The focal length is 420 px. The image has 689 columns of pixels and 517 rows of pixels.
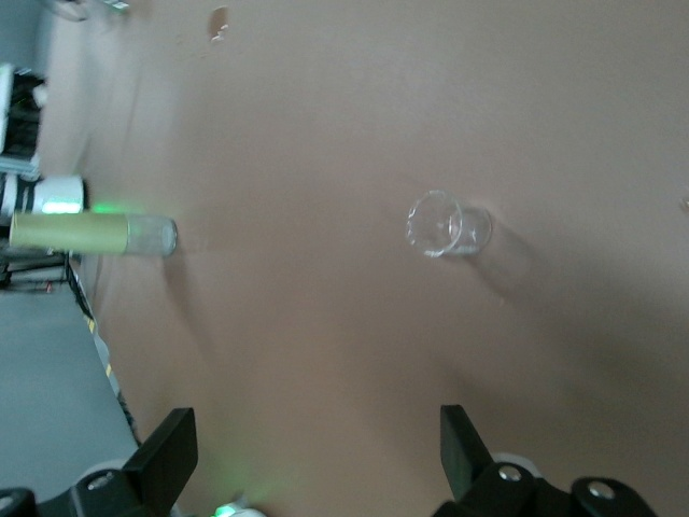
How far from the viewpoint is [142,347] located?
2.782ft

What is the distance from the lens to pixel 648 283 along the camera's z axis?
279mm

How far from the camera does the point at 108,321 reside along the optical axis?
99.2cm

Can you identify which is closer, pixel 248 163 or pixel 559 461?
pixel 559 461

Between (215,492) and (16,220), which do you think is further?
(215,492)

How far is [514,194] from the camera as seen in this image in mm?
342

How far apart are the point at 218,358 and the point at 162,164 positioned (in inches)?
16.00

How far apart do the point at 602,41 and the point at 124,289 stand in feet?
3.126

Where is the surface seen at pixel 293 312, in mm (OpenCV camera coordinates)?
(-68, 67, 528)

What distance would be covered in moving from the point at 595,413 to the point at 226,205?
0.539 m

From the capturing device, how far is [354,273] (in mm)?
459

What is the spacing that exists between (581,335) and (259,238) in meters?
0.412

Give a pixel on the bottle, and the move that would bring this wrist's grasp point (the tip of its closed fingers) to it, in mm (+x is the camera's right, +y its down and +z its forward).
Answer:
(92, 233), offset (-392, -102, 489)

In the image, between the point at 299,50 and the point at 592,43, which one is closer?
the point at 592,43

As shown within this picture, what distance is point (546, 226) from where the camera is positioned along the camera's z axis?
1.064ft

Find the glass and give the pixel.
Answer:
(446, 225)

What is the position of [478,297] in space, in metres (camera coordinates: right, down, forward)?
(0.114, 0.033, 0.361)

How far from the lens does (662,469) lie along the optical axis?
27.2cm

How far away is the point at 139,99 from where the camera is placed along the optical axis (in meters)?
0.896
